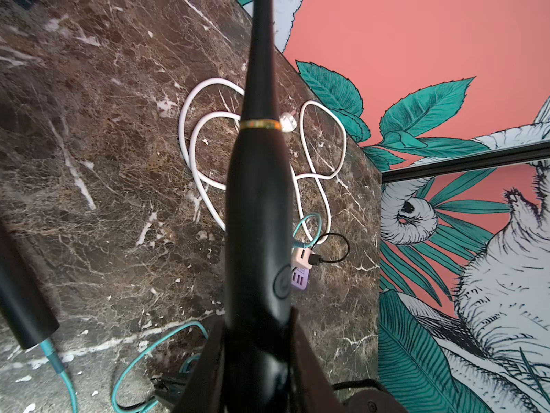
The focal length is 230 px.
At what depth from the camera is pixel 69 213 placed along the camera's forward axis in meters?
0.202

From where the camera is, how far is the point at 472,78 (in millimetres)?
520

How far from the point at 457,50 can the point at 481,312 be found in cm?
57.8

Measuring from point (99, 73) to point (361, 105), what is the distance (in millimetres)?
578

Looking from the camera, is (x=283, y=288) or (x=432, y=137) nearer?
(x=283, y=288)

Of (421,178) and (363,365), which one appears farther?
(421,178)

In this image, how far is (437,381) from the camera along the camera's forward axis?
2.088 feet

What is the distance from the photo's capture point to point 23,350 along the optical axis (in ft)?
0.570

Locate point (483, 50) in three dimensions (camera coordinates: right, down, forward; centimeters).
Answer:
(39.3, -27.7, 46.4)

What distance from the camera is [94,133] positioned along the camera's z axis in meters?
0.221

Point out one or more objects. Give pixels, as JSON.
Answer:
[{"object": "electric toothbrush", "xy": [258, 200]}]

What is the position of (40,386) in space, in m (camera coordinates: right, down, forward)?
(-0.195, 0.140, 0.179)

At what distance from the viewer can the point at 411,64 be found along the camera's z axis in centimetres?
50.4

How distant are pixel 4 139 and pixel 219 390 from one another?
259mm

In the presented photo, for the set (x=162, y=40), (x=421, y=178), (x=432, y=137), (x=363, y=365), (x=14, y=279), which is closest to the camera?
(x=14, y=279)

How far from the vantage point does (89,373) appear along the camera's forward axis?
0.671ft

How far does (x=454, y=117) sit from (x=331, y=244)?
17.43 inches

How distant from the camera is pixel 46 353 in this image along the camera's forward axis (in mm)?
180
